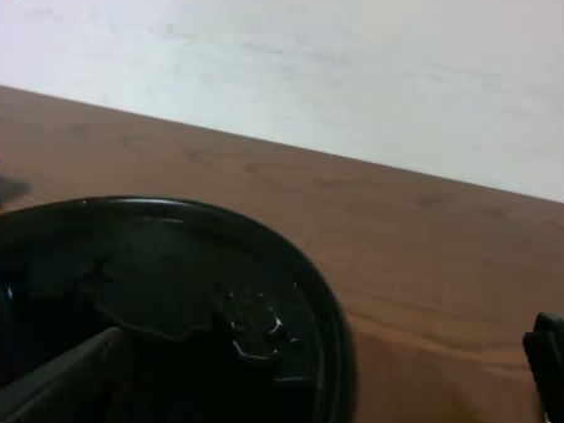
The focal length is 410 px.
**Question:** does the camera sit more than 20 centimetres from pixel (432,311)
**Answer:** yes

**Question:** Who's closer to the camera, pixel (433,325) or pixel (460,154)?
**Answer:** Pixel (433,325) is in front.

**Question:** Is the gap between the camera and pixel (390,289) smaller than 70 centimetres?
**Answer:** yes

